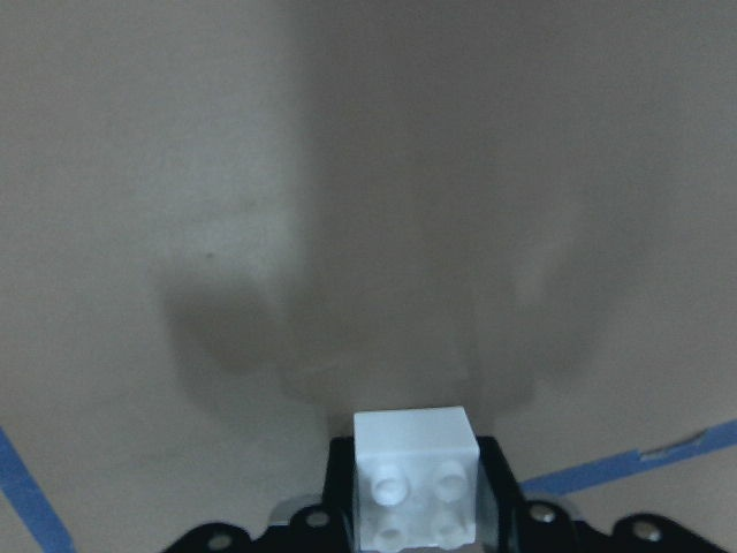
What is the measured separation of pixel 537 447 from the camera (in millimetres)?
170

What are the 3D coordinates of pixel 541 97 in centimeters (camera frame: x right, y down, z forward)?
(4.2, -4.5, 13.3)

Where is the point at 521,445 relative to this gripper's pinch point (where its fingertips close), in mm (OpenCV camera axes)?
(35, -5, 9)

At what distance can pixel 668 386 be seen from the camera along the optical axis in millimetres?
167

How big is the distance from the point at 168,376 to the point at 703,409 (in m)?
0.17

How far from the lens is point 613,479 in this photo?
7.00 inches

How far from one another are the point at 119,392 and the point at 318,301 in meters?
0.06

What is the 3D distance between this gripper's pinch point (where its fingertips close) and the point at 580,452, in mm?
57

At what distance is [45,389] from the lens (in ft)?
0.48

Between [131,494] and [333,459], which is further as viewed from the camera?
[131,494]

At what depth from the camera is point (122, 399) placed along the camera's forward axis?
150 mm

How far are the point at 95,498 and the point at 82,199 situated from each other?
91mm

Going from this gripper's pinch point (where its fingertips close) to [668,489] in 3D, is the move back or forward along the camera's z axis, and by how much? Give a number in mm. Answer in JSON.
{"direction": "forward", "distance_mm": 21}

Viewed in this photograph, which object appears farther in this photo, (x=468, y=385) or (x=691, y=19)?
(x=468, y=385)

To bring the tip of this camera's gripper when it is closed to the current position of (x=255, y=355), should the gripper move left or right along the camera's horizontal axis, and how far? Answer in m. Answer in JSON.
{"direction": "left", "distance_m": 0.045}

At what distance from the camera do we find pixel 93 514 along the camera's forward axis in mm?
162

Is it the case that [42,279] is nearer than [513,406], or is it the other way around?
[42,279]

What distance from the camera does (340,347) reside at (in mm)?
151

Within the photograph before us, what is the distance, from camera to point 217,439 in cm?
15.7

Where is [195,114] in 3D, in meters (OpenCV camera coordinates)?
(-0.042, -0.039, 0.127)

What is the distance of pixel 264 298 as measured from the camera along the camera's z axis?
144 mm

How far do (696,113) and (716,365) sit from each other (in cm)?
7.9

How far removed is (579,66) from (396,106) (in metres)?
0.05

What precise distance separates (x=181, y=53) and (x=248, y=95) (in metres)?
0.02

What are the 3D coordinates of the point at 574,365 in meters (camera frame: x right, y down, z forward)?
(0.061, 0.026, 0.161)
